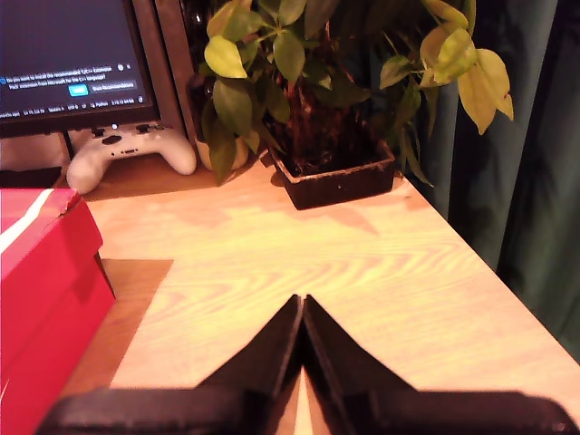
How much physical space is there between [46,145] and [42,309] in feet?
1.294

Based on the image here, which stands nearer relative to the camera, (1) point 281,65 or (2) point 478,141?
(1) point 281,65

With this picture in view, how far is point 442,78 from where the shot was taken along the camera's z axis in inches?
13.09

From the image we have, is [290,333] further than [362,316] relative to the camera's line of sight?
No

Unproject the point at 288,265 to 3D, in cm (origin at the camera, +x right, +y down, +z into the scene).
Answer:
(-0.6, 4.5, 38.2)

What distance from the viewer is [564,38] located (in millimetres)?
546

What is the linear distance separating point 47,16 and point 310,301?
1.235ft

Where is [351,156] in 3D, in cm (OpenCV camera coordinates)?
(7.0, -7.6, 51.3)

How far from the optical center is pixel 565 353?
28.5 cm

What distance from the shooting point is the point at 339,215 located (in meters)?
0.442

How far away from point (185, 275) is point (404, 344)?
20.2 centimetres

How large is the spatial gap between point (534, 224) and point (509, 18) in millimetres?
357

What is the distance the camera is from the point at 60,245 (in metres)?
0.278

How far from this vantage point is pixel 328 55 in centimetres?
39.8

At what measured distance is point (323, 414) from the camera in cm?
9.1

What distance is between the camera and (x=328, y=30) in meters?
0.379
